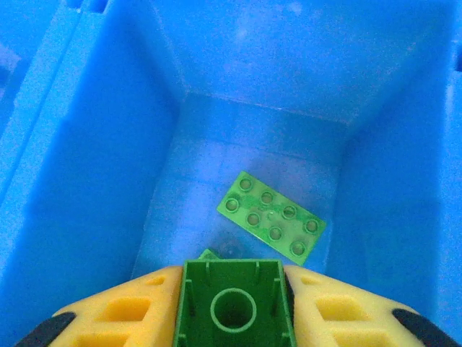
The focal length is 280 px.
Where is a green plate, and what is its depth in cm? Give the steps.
Position in the image: (273, 217)
Opposite edges: (228, 191), (315, 245)
Span in the image = √((315 − 228)² + (245 − 191)²) = 102 px
Actual span ≈ 6.3 cm
Distance = focal length × actual span ÷ span in the image = 280 × 6.3 ÷ 102 = 17.3 cm
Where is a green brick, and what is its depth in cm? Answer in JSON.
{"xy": [232, 290], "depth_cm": 7.9}
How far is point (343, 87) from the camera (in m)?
0.163
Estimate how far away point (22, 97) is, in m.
0.105
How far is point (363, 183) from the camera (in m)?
0.159
